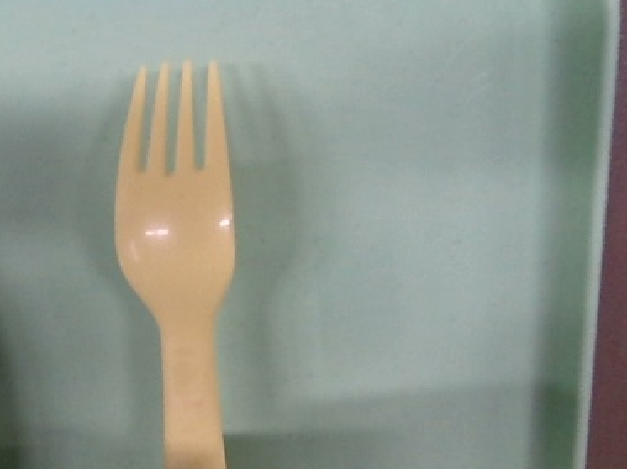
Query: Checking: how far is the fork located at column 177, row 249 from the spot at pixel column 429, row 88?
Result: About 69 millimetres.
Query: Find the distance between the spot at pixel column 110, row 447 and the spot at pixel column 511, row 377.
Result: About 107 millimetres.
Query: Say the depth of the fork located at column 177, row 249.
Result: About 139 millimetres.
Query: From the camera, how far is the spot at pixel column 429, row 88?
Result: About 156 millimetres.
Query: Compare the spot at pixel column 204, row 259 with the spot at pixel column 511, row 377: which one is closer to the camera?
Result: The spot at pixel column 204, row 259.
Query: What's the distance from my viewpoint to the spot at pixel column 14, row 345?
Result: About 161 millimetres.
